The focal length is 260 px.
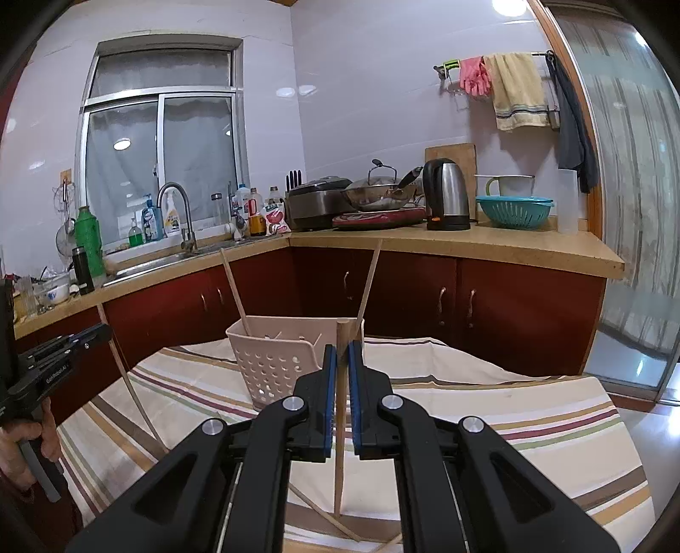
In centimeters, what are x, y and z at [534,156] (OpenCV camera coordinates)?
(77.3, -51.9, 72.8)

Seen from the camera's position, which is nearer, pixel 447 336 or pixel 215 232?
pixel 447 336

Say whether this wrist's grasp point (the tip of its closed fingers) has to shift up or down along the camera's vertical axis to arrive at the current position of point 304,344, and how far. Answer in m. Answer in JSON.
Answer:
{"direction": "down", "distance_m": 0.030}

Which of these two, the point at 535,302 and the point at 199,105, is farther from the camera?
the point at 199,105

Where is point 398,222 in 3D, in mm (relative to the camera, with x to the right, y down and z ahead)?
(207, -233, 914)

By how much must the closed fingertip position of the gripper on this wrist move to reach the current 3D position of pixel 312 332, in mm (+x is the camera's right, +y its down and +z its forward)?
(-41, 26, 230)

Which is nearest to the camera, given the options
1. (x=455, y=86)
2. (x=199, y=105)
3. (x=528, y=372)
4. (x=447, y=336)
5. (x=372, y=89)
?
(x=528, y=372)

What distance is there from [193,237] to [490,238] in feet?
4.205

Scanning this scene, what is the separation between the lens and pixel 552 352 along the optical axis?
0.450m

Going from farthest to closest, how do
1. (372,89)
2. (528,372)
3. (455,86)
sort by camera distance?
(372,89), (455,86), (528,372)

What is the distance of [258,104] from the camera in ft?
4.534

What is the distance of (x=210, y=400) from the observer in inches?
15.60

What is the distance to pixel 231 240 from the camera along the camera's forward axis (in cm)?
136.8

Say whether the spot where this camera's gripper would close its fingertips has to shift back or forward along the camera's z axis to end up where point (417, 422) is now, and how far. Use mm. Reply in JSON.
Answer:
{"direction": "back", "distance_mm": 65}

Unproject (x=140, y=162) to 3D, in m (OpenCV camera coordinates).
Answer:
(-1.210, -0.749, 1.083)

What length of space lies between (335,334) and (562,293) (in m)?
0.489

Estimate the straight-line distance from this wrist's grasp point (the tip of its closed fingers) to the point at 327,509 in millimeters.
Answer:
218

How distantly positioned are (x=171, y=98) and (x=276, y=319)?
1.725 meters

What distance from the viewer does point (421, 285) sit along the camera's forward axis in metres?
0.677

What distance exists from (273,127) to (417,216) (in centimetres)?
122.5

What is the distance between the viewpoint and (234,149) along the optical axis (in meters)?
1.478

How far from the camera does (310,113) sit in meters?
1.530

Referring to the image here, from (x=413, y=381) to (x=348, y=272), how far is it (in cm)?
51.9

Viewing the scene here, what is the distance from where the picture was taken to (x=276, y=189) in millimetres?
1363

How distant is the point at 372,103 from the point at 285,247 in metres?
0.953

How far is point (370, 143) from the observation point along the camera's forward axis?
1286 mm

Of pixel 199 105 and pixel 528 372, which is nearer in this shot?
pixel 528 372
